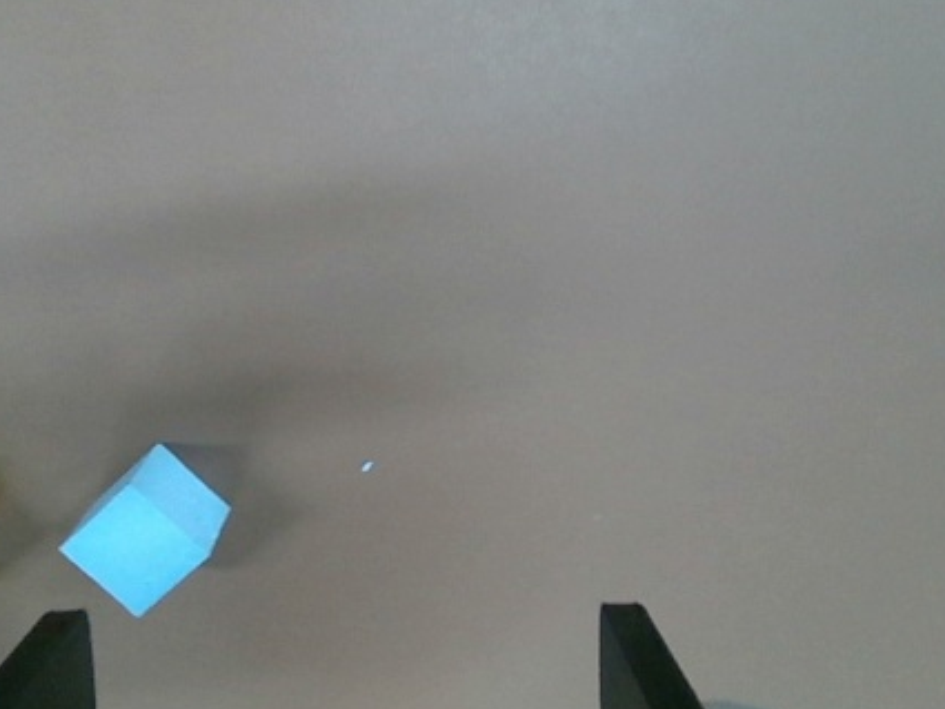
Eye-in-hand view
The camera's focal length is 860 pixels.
How wide is the light blue foam cube located at [154, 527], so I know how far to open the claw (inches)? Reply in plain English. Answer: The light blue foam cube located at [154, 527] measures 3.2 in across.
